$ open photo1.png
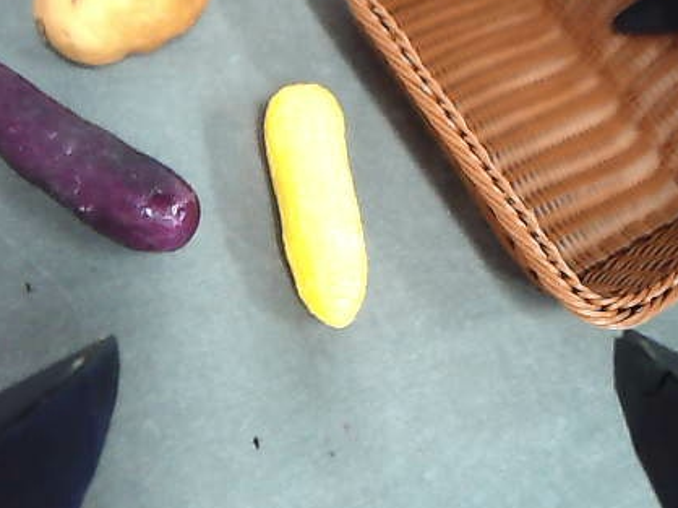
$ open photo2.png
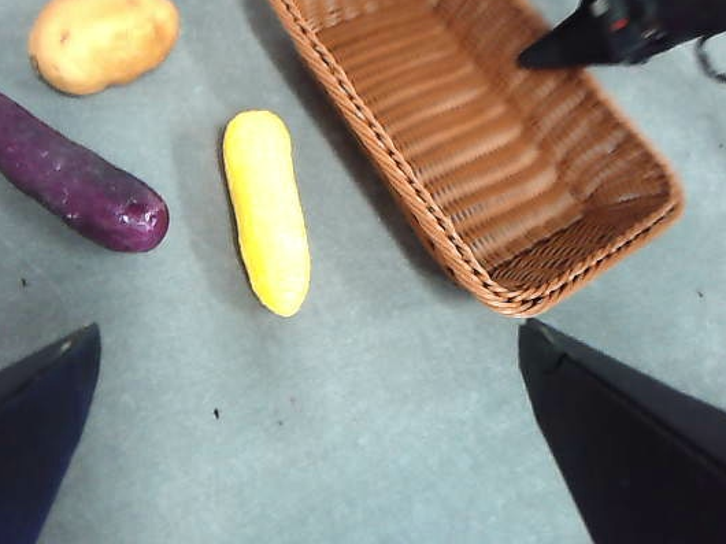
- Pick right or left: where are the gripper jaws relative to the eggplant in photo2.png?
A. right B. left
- A. right
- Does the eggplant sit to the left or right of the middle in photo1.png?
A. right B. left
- B. left
